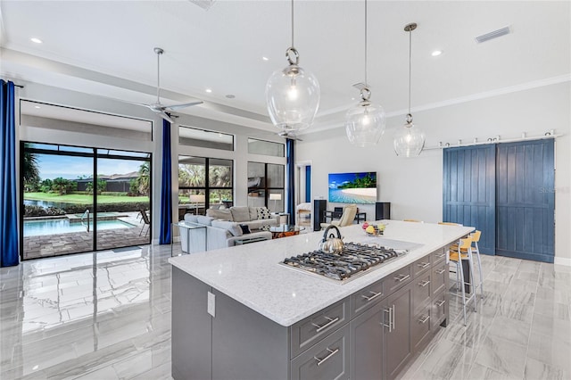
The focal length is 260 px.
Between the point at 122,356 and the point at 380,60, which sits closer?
the point at 122,356

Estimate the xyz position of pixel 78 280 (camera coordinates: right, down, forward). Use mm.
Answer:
(-3091, 1350, 3922)

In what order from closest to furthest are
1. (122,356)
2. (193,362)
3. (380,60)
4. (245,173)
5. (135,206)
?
(193,362), (122,356), (380,60), (135,206), (245,173)

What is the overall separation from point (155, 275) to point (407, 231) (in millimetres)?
3777

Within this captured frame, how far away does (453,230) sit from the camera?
328 cm

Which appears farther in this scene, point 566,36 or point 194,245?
point 194,245

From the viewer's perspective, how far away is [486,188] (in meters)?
5.53

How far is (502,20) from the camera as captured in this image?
3287mm

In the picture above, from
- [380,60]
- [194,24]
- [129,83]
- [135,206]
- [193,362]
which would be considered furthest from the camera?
[135,206]

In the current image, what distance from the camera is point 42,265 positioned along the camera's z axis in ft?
15.4

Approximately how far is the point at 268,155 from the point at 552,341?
25.8 ft

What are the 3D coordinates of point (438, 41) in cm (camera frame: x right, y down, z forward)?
(220, -213, 378)

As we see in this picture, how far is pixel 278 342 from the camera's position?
109cm

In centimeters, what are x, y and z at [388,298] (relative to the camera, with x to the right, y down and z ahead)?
(66, 69, 168)

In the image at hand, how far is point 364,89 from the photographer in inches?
108

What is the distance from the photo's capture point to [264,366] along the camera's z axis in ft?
3.77

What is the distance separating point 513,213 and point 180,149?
7.70m

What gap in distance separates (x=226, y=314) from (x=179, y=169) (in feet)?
20.6

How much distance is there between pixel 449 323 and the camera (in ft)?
8.96

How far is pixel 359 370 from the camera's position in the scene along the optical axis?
1.43m

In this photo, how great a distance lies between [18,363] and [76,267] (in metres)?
2.95

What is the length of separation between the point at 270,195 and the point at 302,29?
19.2ft

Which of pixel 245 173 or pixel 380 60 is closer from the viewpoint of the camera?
pixel 380 60
